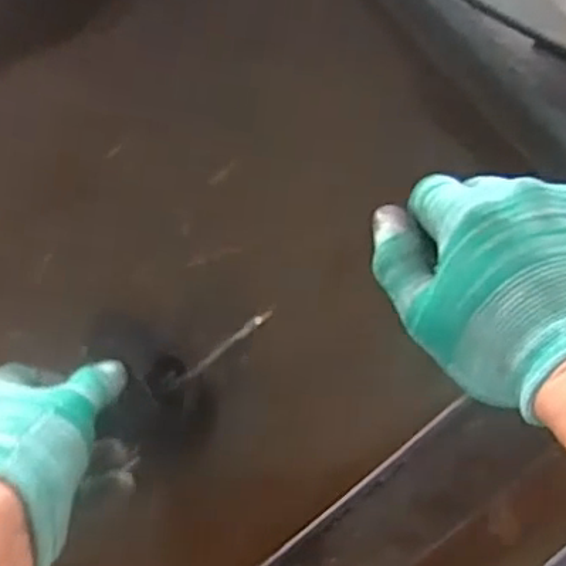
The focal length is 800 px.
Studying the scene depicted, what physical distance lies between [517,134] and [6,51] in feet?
1.22

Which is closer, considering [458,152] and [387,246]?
[387,246]

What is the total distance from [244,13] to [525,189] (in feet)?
1.17

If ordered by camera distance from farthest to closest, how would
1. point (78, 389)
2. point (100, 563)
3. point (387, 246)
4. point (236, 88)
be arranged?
1. point (236, 88)
2. point (100, 563)
3. point (78, 389)
4. point (387, 246)

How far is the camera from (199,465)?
616 millimetres

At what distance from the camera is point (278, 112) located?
65.2 cm

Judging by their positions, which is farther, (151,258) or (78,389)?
(151,258)

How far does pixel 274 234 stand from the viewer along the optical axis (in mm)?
657

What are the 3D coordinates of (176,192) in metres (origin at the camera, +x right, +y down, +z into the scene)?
(-0.083, -0.071, 0.647)

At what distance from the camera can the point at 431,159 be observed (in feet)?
2.10

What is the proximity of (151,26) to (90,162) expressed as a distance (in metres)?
0.11

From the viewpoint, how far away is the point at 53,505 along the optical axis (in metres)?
0.40

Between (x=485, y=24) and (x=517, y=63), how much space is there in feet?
0.09

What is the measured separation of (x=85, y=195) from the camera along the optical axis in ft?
2.11

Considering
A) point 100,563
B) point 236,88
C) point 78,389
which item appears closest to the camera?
point 78,389

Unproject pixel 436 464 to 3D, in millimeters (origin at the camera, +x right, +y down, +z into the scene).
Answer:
(81, 95, 413)

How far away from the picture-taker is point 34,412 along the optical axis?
412mm

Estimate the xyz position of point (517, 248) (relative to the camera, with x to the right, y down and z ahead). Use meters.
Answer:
(0.100, -0.015, 0.338)

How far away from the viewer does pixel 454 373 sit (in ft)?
1.20

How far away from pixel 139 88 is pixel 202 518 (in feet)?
1.08

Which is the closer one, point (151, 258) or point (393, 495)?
point (393, 495)

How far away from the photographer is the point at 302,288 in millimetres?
648

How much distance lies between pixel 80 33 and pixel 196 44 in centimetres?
8.5
